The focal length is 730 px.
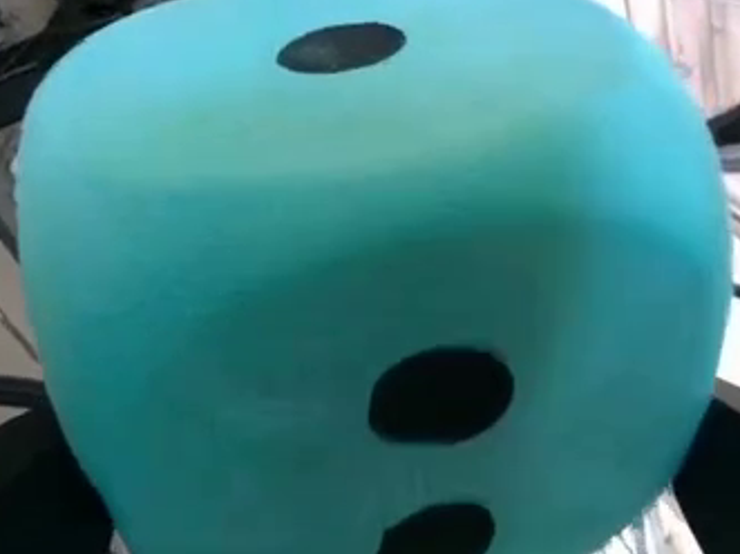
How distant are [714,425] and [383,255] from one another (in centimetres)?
5.6

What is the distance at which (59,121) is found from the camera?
0.228 feet

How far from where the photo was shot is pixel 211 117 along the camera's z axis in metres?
0.067

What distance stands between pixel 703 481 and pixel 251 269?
69 millimetres

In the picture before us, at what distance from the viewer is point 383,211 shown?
2.43 inches

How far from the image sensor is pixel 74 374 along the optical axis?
6.6 cm

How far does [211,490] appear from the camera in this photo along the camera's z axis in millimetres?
71

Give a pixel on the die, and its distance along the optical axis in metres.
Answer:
(363, 287), 0.063 metres

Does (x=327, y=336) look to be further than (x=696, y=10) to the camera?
No

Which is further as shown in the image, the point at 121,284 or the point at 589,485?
the point at 589,485

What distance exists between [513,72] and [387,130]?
1.5 cm

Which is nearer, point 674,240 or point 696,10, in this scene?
point 674,240

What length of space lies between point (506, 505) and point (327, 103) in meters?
0.048

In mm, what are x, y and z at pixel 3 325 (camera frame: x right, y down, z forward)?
(-1427, 187, 2741)

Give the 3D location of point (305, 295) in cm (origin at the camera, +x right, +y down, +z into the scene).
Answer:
(-0.6, 0.2, 6.2)

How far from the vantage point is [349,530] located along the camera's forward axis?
0.256ft

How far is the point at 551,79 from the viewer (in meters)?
0.069

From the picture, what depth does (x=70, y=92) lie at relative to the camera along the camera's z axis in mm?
72
